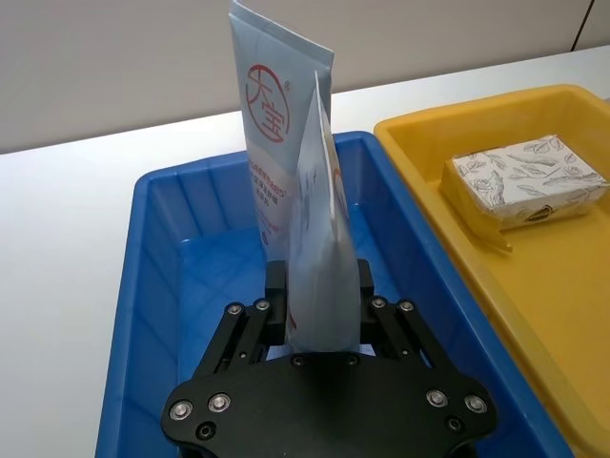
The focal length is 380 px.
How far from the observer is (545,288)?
10.19 inches

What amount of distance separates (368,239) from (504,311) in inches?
5.10

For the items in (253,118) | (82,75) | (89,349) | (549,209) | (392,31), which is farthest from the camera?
(392,31)

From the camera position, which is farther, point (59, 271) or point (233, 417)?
point (59, 271)

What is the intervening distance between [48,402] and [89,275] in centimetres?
9.5

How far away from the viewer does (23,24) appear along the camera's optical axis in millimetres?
329

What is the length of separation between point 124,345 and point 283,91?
0.146 m

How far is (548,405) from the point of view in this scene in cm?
15.7

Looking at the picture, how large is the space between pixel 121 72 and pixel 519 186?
0.385 meters

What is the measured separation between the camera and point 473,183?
0.933ft

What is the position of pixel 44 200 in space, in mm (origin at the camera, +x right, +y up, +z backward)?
(-245, 27, -350)

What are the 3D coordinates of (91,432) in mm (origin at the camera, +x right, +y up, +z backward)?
(-124, -118, -216)

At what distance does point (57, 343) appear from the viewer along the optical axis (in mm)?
253

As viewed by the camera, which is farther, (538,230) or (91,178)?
(91,178)

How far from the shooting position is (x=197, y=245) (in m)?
0.306

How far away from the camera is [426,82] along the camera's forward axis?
0.484 meters

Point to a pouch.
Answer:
[319,230]

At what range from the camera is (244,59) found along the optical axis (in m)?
0.187
